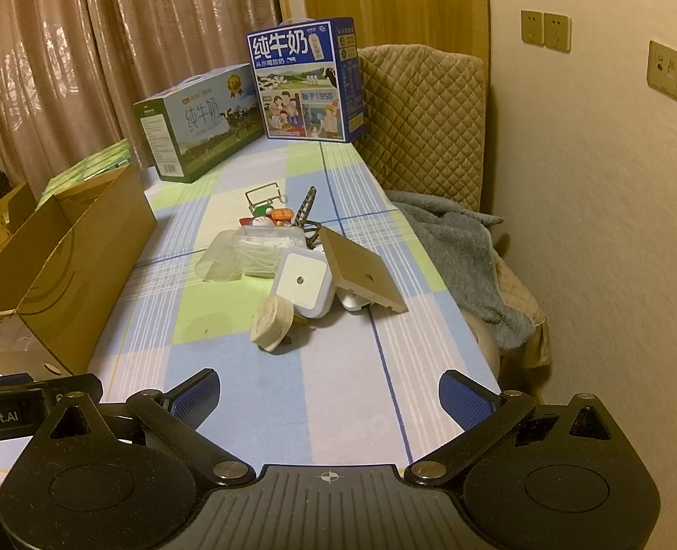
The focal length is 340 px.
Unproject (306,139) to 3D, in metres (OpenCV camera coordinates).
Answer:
(-0.072, -0.313, 0.738)

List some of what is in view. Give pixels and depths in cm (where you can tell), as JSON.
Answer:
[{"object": "white square night light", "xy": [302, 283], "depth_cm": 33.7}, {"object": "quilted chair", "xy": [420, 119], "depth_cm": 78.7}, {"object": "wire rack", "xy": [265, 195]}, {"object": "clear plastic cup", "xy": [218, 257]}, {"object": "beige round tape roll", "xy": [271, 322], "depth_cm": 29.9}, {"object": "grey towel", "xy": [457, 250], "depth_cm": 78.1}]

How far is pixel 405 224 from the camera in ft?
1.517

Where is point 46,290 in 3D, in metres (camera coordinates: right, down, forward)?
(-0.319, 0.012, 0.267)

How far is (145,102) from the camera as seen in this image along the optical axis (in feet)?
1.798

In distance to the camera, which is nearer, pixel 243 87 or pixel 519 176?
pixel 243 87

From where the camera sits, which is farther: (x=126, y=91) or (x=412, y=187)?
(x=126, y=91)

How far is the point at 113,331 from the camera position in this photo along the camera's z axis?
0.366 m

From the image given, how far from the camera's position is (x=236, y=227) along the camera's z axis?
0.504 m

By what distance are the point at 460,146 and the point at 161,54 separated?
1.423 metres

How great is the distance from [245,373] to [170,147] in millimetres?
539

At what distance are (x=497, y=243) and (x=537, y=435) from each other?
1.072 m

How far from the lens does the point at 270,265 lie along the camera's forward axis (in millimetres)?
392

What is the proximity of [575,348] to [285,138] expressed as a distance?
89.9cm

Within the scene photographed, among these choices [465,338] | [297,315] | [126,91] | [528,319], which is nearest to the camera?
[465,338]

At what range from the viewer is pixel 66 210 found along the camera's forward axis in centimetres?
49.5

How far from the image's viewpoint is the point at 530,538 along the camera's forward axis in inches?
1.31

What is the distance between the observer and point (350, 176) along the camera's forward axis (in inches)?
22.93
